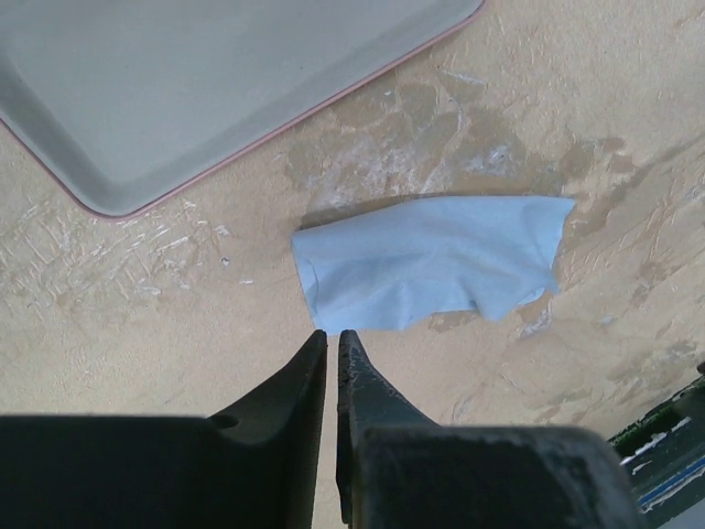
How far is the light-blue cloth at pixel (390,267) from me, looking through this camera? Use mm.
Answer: 191 mm
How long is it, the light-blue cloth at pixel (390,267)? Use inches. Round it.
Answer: 5 in
